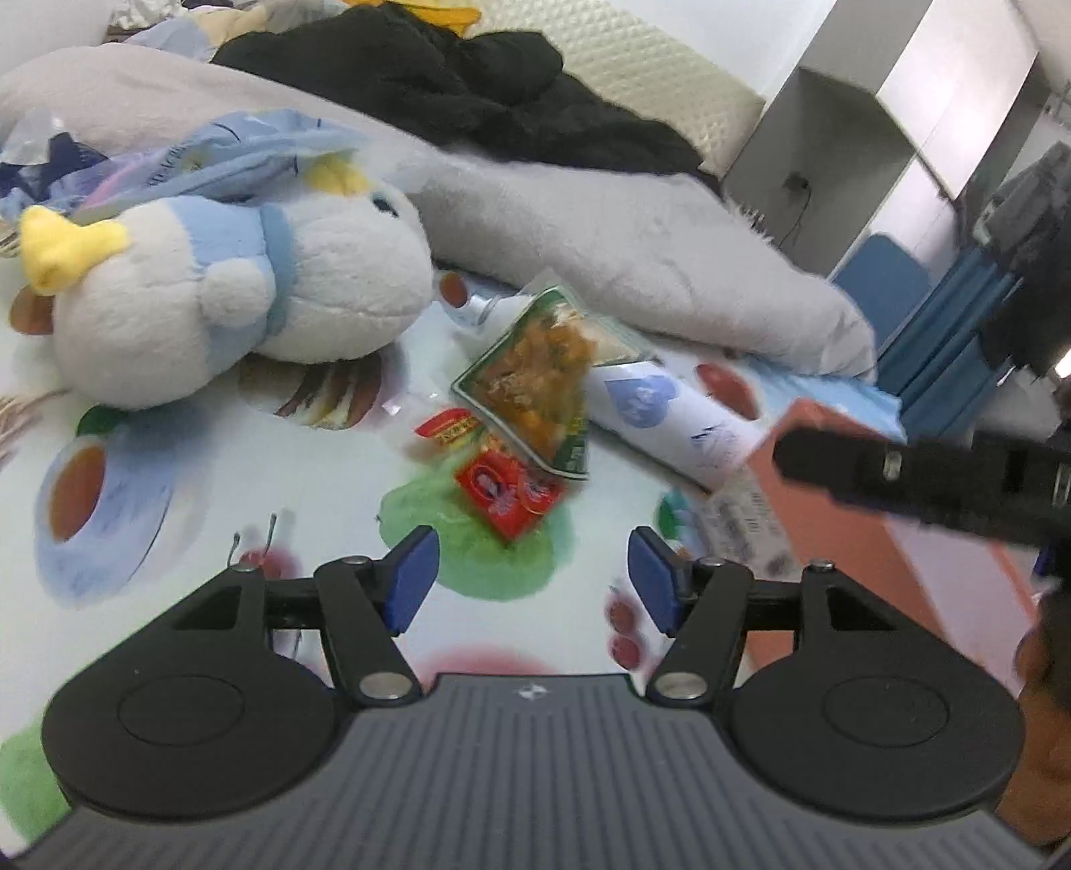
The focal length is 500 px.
If both were identical tools, which would look smaller to this wrist camera, the white-and-blue plush or the white tube?
The white tube
If the items were numbered upward starting from the bottom of the picture, which of the red snack packet at (511, 492) or the white-and-blue plush gets the smaller number?
The red snack packet
In 'from the camera, the red snack packet at (511, 492) is on the ___ of the white-and-blue plush', which option is correct, right or left?
Right
If the robot was trying to centre the white-and-blue plush, did its aim overshoot to the left?
No
If the white-and-blue plush and the white tube were towed in a line straight toward the camera, would the white tube be in front?
No
